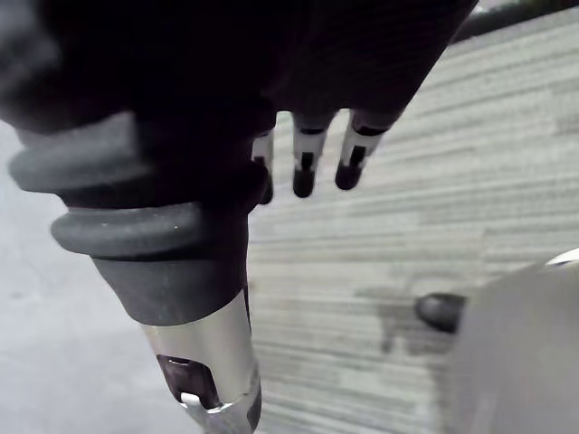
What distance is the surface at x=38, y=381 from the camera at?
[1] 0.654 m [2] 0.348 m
[2] 0.348 m
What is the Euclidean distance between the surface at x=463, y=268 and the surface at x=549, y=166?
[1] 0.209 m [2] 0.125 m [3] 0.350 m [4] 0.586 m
[1] 0.209 m
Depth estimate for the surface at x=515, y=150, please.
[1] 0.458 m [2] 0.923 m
[1] 0.458 m
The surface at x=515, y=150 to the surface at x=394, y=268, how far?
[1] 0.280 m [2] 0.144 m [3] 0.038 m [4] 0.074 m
[1] 0.280 m
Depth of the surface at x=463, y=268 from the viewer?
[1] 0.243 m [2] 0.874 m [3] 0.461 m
[3] 0.461 m
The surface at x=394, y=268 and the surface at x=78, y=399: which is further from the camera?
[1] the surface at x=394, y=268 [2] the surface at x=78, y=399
[1] the surface at x=394, y=268
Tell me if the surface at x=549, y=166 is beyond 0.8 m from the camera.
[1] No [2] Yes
[1] No
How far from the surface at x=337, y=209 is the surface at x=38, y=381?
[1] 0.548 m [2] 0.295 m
[1] 0.548 m
